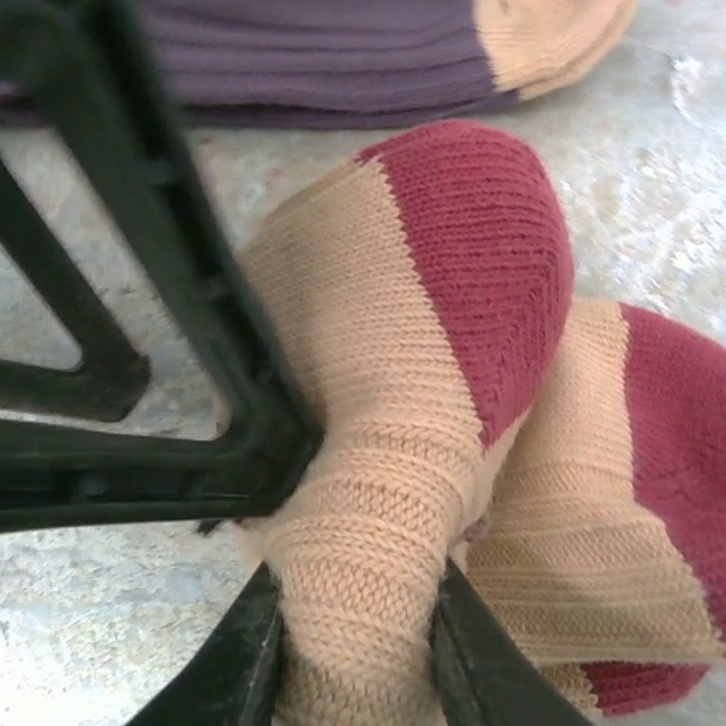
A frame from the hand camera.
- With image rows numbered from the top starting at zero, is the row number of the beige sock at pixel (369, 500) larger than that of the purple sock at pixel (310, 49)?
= yes
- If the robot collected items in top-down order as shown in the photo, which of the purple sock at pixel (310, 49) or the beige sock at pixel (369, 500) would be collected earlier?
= the purple sock
